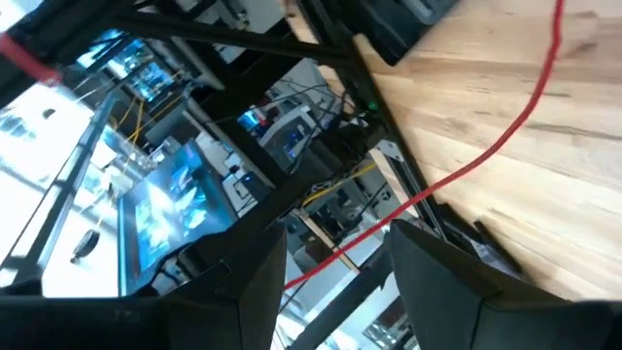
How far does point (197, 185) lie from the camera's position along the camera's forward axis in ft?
3.745

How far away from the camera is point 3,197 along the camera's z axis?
9.199ft

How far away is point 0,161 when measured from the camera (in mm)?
2997

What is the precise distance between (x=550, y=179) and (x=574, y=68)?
0.499 ft

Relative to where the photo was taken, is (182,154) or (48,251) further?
(48,251)

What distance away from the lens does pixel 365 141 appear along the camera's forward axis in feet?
1.753

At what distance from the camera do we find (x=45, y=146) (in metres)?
3.310

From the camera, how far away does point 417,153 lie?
56.3 cm

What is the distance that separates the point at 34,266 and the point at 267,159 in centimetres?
215.1

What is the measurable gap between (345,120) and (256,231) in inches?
9.92

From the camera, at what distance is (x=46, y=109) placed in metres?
3.566

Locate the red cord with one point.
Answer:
(505,136)

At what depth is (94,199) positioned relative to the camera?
3.629 meters

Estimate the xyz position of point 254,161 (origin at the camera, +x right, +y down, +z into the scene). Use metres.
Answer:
(-0.168, -0.046, 0.890)

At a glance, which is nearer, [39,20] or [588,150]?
[588,150]

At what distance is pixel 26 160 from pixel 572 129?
4.219m

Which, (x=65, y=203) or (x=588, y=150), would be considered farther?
(x=65, y=203)

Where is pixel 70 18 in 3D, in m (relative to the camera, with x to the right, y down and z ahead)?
(-0.239, -0.157, 0.307)
